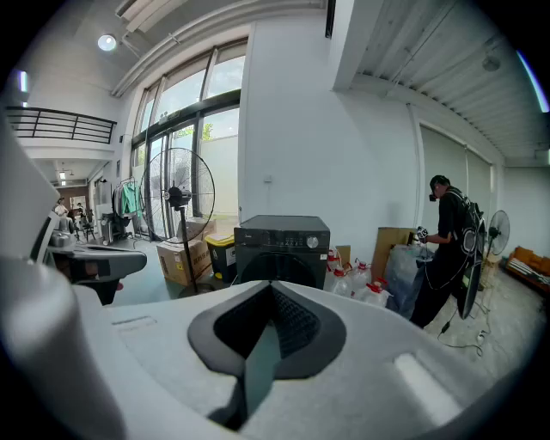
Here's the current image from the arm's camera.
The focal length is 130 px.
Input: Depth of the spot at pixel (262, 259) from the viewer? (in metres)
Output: The depth is 0.787 m.
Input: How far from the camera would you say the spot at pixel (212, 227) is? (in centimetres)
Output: It's roughly 173.0 cm from the lens.
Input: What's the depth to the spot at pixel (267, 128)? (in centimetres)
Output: Maybe 134.2 cm.
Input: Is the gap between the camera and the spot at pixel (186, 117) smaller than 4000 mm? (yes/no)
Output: yes
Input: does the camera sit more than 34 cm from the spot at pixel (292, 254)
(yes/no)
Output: yes
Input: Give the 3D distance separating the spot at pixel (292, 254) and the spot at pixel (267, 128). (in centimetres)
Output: Around 140.9 cm.
